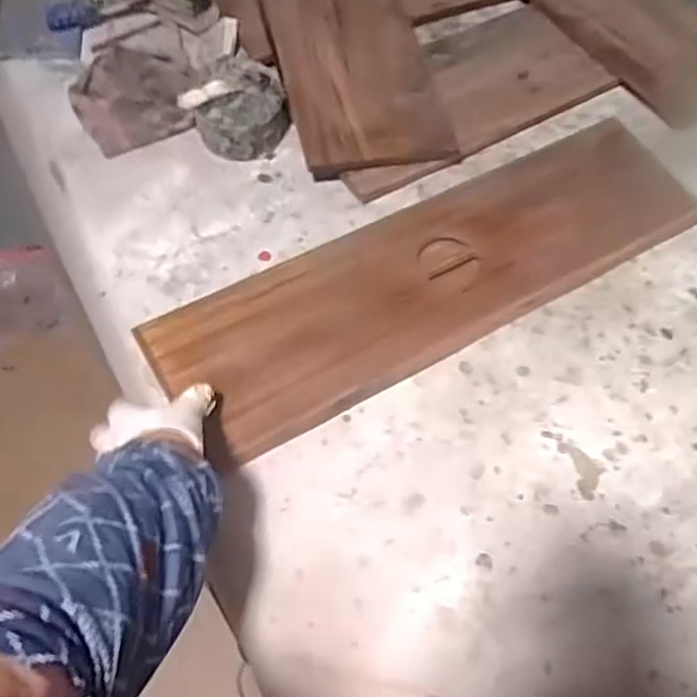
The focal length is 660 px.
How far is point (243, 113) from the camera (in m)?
0.755
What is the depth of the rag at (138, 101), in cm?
79.1
